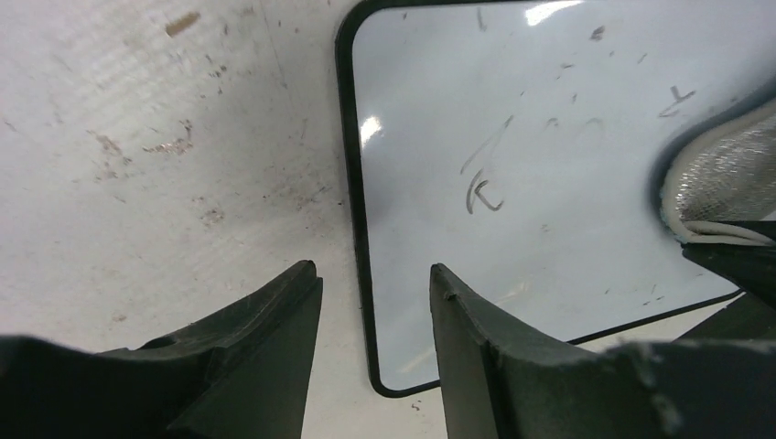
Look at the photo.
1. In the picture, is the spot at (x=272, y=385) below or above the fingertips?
below
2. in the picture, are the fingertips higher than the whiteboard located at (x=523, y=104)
no
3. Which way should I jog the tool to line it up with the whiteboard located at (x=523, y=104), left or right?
right
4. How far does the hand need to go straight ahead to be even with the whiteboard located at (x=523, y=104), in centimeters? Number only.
7.7
